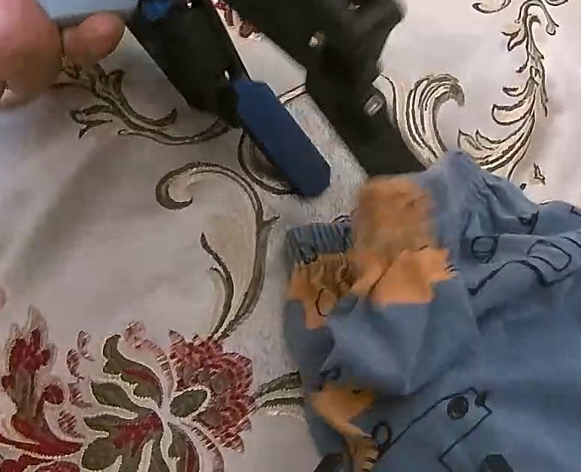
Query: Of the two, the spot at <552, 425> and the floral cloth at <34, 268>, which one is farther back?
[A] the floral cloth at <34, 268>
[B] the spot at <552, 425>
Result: A
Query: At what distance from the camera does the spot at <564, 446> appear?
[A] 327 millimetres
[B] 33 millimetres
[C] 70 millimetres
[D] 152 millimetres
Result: D
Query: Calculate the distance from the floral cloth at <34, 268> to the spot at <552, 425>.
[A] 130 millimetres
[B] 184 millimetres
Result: B
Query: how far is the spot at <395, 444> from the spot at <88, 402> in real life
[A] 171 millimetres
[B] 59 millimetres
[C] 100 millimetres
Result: C
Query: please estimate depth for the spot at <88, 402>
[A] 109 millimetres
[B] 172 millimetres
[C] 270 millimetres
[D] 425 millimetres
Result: B
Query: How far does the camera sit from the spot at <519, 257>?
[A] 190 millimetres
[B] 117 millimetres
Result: A
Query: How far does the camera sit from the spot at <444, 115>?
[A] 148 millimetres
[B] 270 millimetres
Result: B
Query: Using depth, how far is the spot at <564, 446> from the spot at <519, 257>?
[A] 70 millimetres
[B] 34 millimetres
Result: A
